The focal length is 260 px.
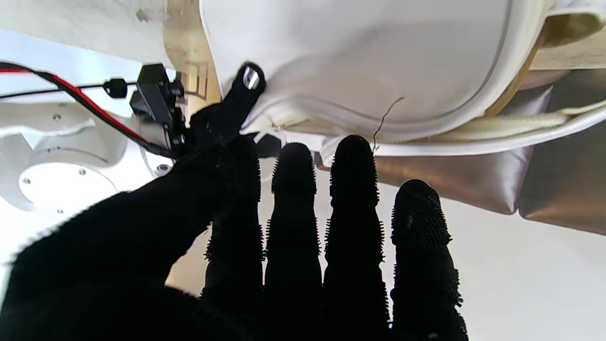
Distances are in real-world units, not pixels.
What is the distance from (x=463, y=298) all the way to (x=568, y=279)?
0.133 metres

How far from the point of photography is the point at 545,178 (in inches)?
14.45

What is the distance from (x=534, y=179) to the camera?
1.228 feet

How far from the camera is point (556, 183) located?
1.179 feet

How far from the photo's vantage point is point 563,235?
1.142 ft

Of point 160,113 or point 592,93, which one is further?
point 592,93

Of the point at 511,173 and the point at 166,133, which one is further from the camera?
the point at 511,173

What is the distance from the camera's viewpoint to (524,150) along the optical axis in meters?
0.386

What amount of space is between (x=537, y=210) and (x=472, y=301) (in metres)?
0.167

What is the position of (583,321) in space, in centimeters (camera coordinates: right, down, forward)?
(37.3, 18.4, 32.6)

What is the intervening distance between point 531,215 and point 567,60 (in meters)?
0.214

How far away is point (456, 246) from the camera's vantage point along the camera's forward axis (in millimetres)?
426

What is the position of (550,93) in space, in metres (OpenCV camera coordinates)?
(0.376, -0.127, 0.375)

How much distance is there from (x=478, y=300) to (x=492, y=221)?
12.4cm

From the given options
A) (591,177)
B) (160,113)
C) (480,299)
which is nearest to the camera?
(160,113)

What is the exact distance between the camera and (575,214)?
0.343m

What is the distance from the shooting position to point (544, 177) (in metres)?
0.368

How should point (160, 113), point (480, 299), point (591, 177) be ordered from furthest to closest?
point (480, 299)
point (591, 177)
point (160, 113)

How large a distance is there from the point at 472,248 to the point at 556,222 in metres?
0.111

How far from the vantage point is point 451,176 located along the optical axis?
444 millimetres

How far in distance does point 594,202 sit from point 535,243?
8.6cm

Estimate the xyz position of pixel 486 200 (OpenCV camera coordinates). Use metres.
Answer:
(0.302, 0.032, 0.408)

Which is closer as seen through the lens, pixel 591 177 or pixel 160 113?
pixel 160 113
